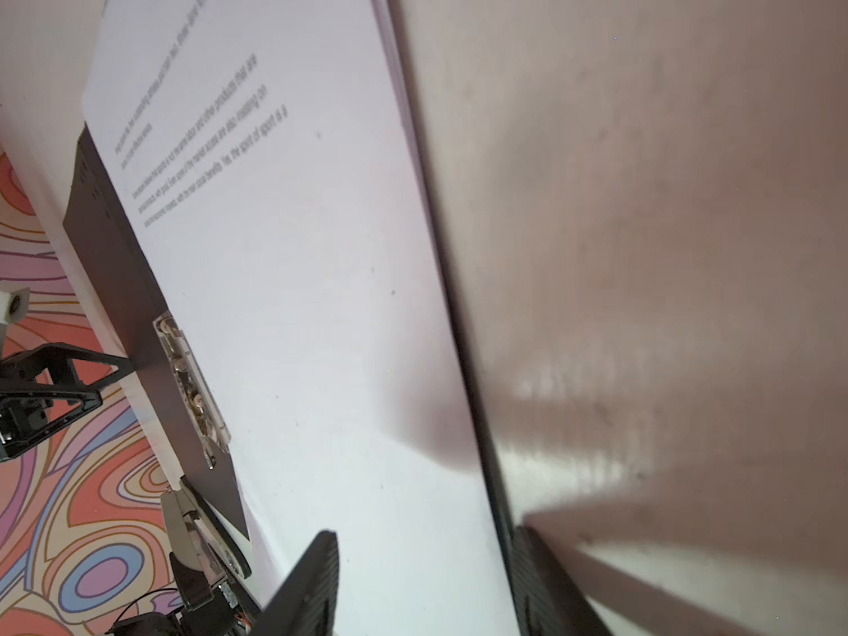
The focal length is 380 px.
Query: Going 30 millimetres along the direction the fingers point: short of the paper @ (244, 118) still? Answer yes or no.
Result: yes
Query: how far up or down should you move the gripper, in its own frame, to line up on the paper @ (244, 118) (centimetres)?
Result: 9.1 up
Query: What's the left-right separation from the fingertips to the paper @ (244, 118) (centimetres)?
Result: 4.7 to the left
